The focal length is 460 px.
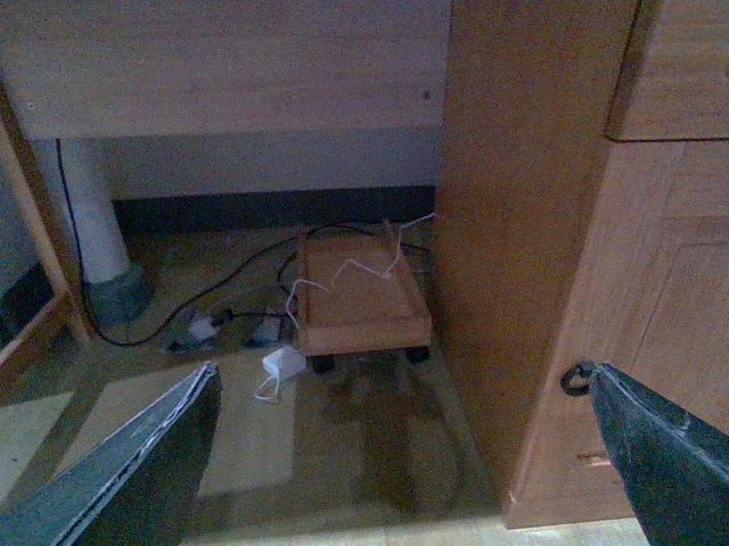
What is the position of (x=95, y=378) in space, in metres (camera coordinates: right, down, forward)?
(-0.552, 0.205, 0.921)

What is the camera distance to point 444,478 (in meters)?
0.70

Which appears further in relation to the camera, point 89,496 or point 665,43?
point 665,43

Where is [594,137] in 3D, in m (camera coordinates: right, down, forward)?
(0.184, -0.113, 0.361)

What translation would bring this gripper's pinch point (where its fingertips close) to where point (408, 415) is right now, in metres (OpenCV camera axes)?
(0.070, 0.226, 0.717)

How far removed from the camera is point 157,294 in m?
1.20

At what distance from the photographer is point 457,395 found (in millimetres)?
824

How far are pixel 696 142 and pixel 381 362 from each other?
0.69 metres

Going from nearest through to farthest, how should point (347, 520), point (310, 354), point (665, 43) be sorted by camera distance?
point (665, 43) < point (347, 520) < point (310, 354)

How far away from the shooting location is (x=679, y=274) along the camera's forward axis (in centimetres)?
41.5

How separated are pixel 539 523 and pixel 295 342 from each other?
0.59 metres

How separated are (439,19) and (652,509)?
0.77 m

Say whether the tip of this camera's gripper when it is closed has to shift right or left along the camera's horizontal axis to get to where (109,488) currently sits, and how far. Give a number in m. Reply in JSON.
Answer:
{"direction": "left", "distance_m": 0.045}

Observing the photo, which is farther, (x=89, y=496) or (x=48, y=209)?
(x=48, y=209)

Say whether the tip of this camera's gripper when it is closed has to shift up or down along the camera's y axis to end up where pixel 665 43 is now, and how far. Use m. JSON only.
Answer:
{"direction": "up", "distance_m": 0.186}

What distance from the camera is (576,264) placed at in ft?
1.32

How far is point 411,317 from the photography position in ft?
2.70

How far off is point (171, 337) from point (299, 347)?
302 millimetres

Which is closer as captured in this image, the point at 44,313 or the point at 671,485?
the point at 671,485

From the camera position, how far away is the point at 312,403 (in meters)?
0.85

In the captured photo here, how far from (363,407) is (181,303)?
23.50 inches

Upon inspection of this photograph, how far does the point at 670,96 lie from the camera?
1.086 ft

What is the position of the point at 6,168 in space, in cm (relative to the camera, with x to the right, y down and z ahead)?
(-61.5, -18.8, 77.0)

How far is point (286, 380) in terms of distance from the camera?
2.967ft

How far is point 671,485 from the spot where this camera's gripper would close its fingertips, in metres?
0.05

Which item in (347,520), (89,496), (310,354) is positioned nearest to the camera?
(89,496)

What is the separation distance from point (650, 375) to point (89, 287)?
42.29 inches
